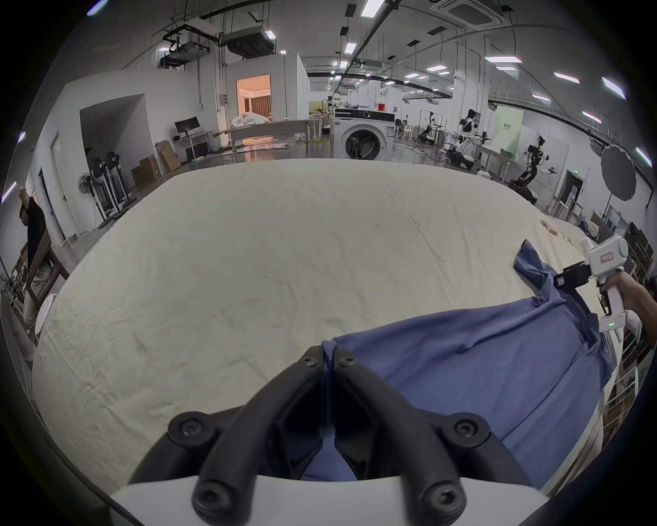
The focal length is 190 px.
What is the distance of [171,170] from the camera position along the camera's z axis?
3.445m

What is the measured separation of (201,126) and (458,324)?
708.5cm

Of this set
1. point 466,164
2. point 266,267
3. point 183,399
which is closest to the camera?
point 183,399

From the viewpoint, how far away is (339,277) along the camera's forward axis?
0.264 metres

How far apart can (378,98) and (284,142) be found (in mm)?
4182

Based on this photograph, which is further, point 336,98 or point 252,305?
point 336,98

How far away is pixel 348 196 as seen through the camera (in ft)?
1.514

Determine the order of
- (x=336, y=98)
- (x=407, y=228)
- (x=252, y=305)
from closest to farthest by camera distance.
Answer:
(x=252, y=305)
(x=407, y=228)
(x=336, y=98)

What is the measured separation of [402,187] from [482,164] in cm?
673.8

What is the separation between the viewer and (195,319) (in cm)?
20.2

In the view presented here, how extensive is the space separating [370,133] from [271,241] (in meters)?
1.864

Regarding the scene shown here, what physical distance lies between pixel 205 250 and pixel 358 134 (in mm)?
1949

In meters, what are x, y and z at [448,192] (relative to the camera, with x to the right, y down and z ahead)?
(0.405, -0.241, 0.550)

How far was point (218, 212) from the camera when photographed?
0.404m

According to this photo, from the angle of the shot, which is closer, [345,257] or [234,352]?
[234,352]

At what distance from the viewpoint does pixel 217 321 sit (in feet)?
0.673

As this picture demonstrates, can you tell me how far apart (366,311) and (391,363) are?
7.8 cm

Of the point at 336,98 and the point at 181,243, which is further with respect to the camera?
the point at 336,98

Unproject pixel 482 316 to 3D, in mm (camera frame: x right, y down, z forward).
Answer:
(184, 64, 180)

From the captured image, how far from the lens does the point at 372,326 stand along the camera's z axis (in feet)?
0.691

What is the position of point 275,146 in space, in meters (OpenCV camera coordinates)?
(-1.404, -3.067, 4.358)

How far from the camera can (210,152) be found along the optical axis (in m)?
4.403

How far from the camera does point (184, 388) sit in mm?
139
